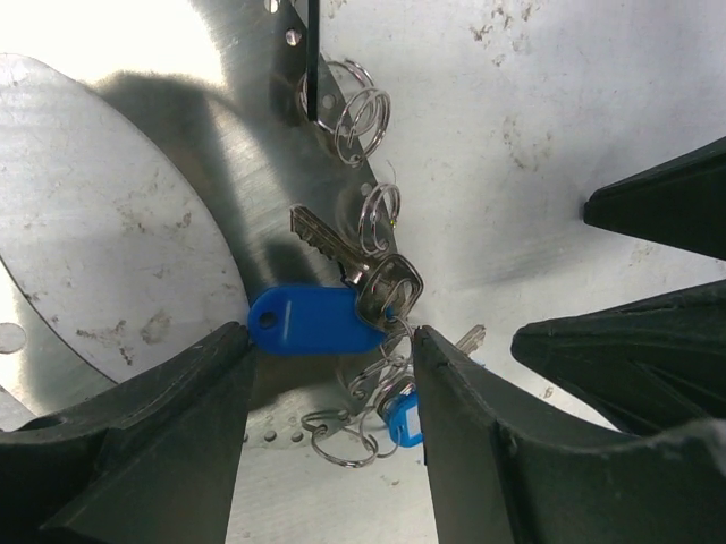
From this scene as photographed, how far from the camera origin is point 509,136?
0.575 feet

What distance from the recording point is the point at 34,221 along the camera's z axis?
11.9 cm

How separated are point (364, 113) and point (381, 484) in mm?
140

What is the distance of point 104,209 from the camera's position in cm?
12.5

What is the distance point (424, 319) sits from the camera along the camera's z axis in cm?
18.1

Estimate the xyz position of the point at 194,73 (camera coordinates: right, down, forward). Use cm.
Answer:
(-4.4, -5.2, 12.6)

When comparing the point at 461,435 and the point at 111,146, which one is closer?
the point at 461,435

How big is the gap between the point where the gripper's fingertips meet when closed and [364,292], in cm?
1.8

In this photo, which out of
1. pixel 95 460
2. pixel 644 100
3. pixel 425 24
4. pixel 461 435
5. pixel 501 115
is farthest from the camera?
pixel 644 100

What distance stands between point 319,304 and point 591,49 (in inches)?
5.34

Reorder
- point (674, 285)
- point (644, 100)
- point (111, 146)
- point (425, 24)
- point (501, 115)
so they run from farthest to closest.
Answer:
point (674, 285) > point (644, 100) > point (501, 115) > point (425, 24) > point (111, 146)

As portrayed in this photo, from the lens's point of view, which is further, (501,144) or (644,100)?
(644,100)

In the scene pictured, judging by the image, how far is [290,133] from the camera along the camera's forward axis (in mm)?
141

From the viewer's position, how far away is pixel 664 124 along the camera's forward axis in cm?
20.8

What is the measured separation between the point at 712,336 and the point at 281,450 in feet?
0.427

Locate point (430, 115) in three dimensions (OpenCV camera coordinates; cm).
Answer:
(2.2, -5.0, 15.9)

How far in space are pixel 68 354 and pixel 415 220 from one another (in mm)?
113

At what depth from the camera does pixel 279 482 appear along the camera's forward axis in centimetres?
17.3

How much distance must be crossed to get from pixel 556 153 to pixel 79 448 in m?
0.181

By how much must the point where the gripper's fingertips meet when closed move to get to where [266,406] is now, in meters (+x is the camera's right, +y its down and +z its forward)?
(-0.022, 0.026, 0.013)

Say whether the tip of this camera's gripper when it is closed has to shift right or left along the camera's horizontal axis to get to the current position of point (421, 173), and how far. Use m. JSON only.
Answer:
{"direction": "right", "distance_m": 0.030}

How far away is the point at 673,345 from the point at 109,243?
142mm

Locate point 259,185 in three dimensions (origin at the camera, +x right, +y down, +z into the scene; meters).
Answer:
(-0.030, -0.025, 0.141)

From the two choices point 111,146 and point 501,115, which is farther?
point 501,115

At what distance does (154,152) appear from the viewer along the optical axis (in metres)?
0.127

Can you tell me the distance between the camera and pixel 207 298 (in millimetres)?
143

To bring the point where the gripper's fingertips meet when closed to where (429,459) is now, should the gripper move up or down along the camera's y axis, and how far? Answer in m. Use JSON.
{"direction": "down", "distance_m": 0.026}
